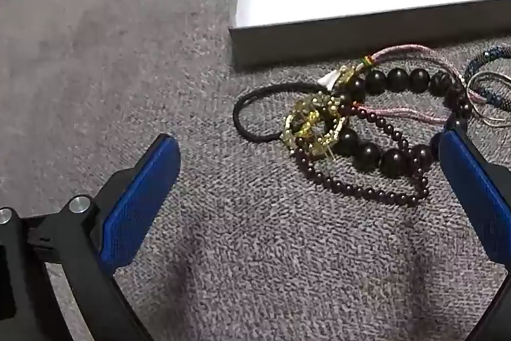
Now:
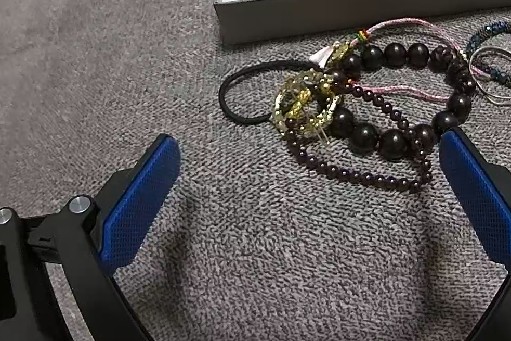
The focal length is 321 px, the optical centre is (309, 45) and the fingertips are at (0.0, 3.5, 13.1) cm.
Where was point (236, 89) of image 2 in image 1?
[249, 109]
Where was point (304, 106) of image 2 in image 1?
[312, 126]
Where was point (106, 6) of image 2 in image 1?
[121, 24]
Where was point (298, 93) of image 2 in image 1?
[307, 114]
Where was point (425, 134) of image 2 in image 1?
[423, 153]
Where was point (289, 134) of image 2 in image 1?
[299, 151]
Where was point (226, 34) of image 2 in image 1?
[239, 56]
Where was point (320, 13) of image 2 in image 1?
[328, 39]
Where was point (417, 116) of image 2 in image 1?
[416, 136]
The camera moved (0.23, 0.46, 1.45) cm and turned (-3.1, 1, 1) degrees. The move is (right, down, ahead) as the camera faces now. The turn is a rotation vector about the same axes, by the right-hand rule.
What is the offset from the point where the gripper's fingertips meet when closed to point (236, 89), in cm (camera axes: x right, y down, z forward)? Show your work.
In image 1: (249, 109)
Lens distortion: small
With the camera's turn undone = (249, 109) rotated by (3.1, -1, -1) degrees = (245, 92)
Disparity in x = 245 - 236 = 9 px, too small to triangulate
Estimated depth ~ 18.6 cm
Right of the camera ~ -4.4 cm
Down from the camera ~ 2.6 cm
From the fingertips = (right, down, depth) - fingertips = (-4.4, 2.6, 18.6) - (0.0, 3.5, 13.1) = (-4.4, -0.9, 5.5) cm
Between the fingers? no
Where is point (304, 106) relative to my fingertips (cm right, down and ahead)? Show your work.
In image 1: (312, 126)
Lens distortion: small
With the camera's turn undone = (312, 126) rotated by (3.1, -1, -1) degrees = (308, 108)
Disparity in x = 308 - 304 = 4 px, too small to triangulate
Estimated depth ~ 16.0 cm
Right of the camera = (x - centre x) * depth / focal length = (304 - 309) * 16.0 / 321 = -0.2 cm
Down from the camera = (y - centre y) * depth / focal length = (106 - 45) * 16.0 / 321 = 3.0 cm
From the fingertips = (right, down, depth) - fingertips = (-0.2, 3.0, 16.0) - (0.0, 3.5, 13.1) = (-0.2, -0.5, 2.9) cm
Between the fingers? no
